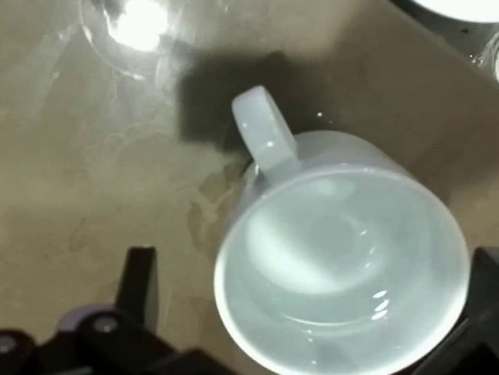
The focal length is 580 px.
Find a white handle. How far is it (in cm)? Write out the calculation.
Location: (262, 127)
Opposite edges: (245, 143), (286, 123)
Size in pixels = sqrt((286 - 245)**2 + (143 - 123)**2) = 46 px
Actual size ~ 1.5 cm
Distance from the camera = focal length * actual size / size in pixels = 580 * 1.5 / 46 = 18.9 cm
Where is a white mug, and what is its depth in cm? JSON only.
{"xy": [343, 263], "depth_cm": 22.3}
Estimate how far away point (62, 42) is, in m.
0.245
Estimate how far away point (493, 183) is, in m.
0.262
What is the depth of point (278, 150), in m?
0.198
